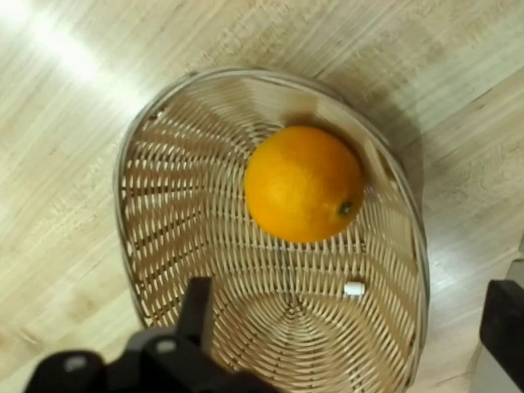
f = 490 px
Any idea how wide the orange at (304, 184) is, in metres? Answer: 0.056 m.
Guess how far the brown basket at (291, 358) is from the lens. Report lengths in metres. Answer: 0.320 m.
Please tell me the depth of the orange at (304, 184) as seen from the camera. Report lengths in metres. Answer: 0.216 m.
